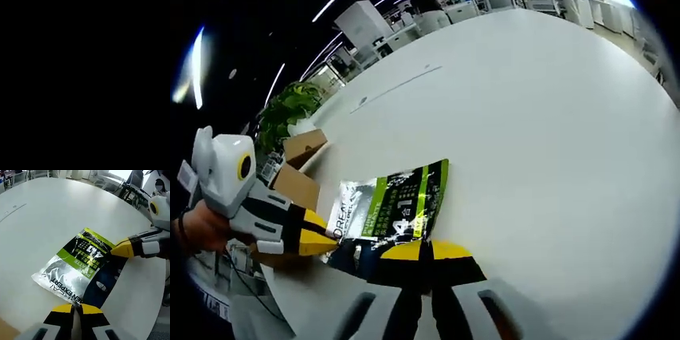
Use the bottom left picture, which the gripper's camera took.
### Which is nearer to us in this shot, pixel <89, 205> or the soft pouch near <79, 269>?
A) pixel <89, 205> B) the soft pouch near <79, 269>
B

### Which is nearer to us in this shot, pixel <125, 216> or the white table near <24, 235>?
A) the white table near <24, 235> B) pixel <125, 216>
A

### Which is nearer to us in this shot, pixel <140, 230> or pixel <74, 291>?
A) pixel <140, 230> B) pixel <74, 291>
B

